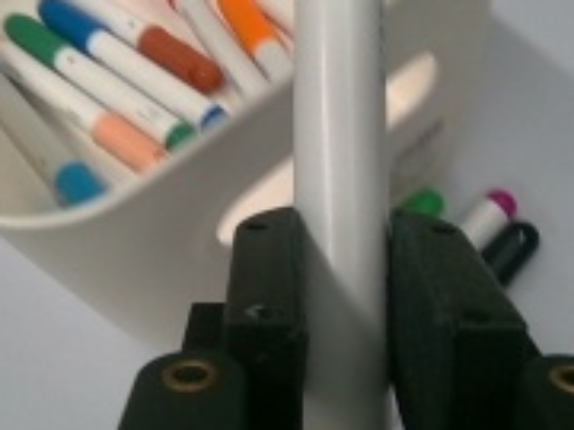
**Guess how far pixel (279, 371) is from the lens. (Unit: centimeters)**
7

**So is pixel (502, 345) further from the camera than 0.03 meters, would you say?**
yes

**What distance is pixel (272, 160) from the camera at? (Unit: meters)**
0.18

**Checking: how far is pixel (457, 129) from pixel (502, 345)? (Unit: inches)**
8

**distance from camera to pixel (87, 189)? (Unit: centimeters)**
30

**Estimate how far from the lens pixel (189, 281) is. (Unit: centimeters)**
20

